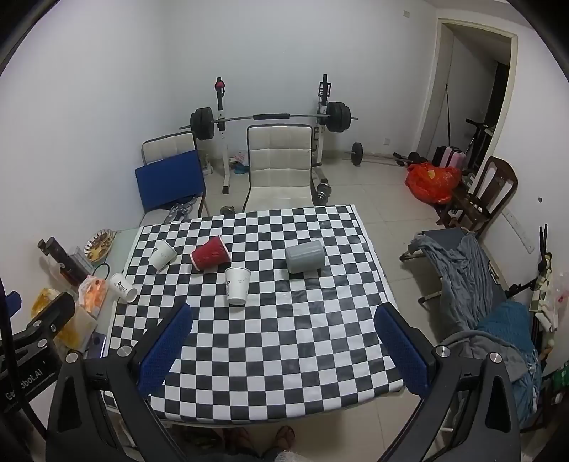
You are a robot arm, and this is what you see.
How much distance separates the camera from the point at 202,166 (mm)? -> Roughly 2285 millimetres
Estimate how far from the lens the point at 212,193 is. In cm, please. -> Roughly 210.6 centimetres
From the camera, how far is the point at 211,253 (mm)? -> Roughly 622 millimetres
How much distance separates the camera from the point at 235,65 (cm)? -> Roughly 157.2 centimetres
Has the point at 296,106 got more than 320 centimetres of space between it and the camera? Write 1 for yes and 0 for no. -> 0
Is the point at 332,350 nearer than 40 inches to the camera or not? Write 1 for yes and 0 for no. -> 1
